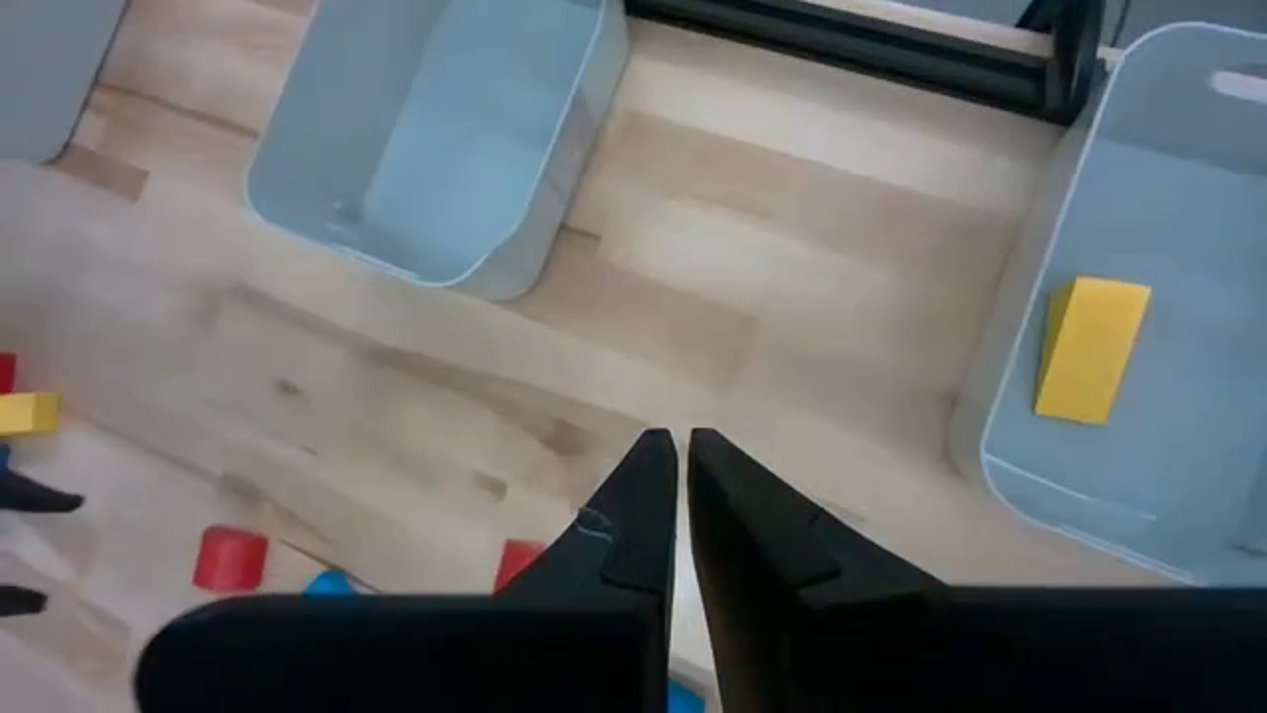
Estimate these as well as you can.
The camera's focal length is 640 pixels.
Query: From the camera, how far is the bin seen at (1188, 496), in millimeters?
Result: 285 millimeters.
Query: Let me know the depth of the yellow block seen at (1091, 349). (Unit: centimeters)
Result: 28.1 centimeters.
